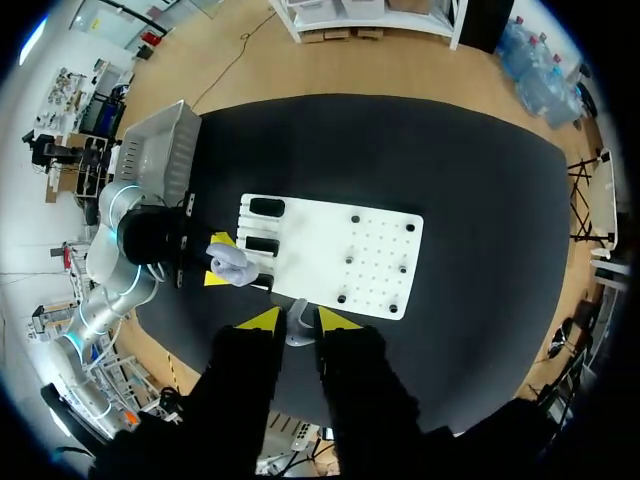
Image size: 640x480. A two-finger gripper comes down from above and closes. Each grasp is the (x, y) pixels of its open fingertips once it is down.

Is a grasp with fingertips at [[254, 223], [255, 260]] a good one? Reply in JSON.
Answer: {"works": true}

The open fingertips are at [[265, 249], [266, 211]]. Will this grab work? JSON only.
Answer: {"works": false, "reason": "blocked"}

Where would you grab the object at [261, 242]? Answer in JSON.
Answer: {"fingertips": [[265, 256], [268, 231]]}

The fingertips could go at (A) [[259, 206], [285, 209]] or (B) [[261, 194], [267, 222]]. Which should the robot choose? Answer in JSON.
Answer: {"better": "B", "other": "too_narrow"}

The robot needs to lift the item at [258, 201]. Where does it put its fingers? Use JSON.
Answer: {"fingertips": [[270, 223], [273, 193]]}

